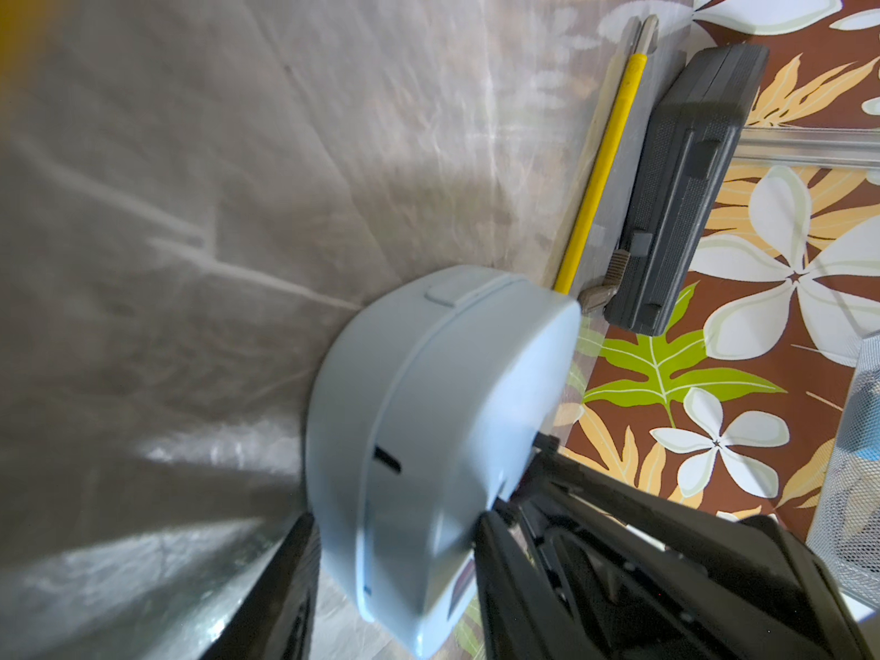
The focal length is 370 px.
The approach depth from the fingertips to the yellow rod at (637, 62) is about 18.8 cm.
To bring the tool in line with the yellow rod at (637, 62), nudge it right.
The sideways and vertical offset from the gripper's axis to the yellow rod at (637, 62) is 13.8 cm to the right and 11.9 cm up.
